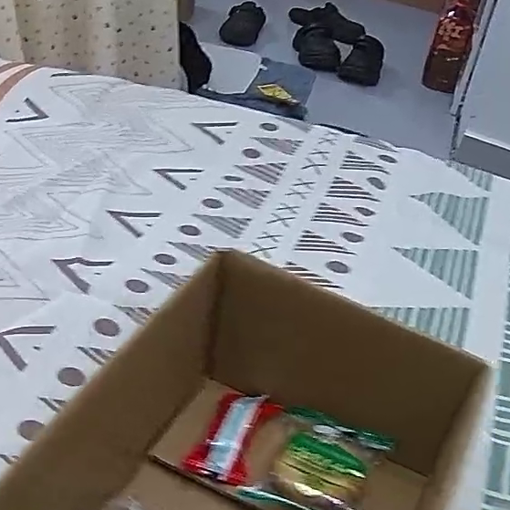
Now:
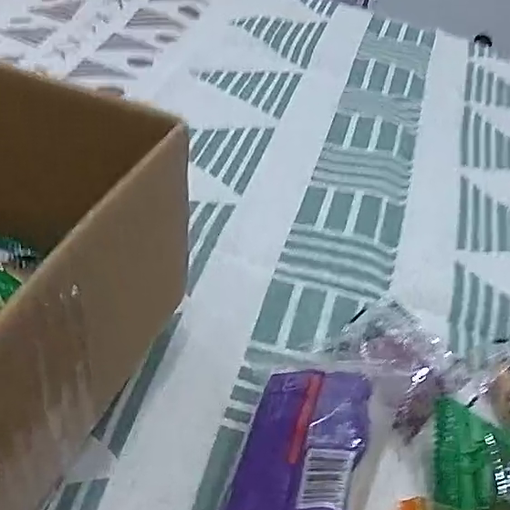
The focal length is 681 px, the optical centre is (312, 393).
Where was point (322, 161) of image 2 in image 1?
[507, 338]
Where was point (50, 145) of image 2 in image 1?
[380, 362]
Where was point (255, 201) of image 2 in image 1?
hidden
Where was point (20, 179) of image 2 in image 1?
[345, 377]
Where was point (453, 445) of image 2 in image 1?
out of view
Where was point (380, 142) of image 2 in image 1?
out of view
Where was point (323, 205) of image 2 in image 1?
out of view
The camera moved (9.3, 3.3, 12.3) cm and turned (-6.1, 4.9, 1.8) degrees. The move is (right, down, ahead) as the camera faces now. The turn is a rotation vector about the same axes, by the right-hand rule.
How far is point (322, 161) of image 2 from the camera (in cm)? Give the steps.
Same point in image 1: (507, 338)
Lens distortion: too large to triangulate
Depth by eye ~ 35.7 cm
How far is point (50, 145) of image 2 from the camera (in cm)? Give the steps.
Same point in image 1: (380, 362)
Lens distortion: too large to triangulate
Depth by eye ~ 20.9 cm
